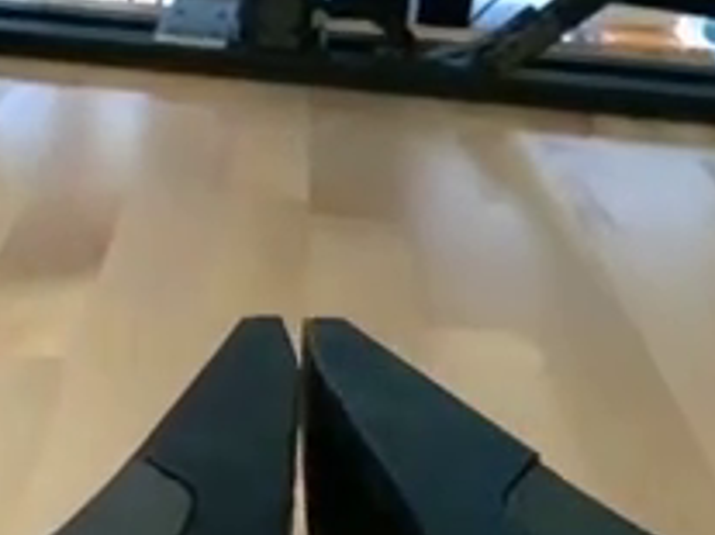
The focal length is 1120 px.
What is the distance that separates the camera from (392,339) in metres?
0.474

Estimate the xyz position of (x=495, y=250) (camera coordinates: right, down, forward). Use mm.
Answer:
(64, -9, 565)

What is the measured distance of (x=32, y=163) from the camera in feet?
1.900

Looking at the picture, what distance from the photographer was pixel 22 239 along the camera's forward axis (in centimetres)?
50.3

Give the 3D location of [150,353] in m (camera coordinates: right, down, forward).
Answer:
(-0.083, 0.034, 0.437)

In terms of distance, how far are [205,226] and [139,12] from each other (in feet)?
1.035

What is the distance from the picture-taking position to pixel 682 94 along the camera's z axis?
77.7 centimetres

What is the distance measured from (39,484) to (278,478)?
30.8 centimetres

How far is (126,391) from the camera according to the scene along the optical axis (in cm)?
41.1

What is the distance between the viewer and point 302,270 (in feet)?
1.689

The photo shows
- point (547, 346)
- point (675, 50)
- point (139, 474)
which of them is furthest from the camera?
point (675, 50)

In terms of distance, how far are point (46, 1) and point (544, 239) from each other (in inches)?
16.46

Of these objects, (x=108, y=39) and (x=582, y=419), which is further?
(x=108, y=39)

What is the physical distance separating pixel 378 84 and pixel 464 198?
173 mm

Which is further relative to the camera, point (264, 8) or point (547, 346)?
point (264, 8)

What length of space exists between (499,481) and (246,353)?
0.028m

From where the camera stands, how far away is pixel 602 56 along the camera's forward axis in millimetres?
828

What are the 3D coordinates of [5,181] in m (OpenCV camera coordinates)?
(-0.182, -0.044, 0.557)

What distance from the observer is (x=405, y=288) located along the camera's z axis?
51.6cm

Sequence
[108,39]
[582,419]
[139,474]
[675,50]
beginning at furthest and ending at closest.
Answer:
[675,50]
[108,39]
[582,419]
[139,474]

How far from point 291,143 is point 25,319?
24.8 cm

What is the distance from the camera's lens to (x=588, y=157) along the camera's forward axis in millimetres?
695

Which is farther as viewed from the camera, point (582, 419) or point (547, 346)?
point (547, 346)
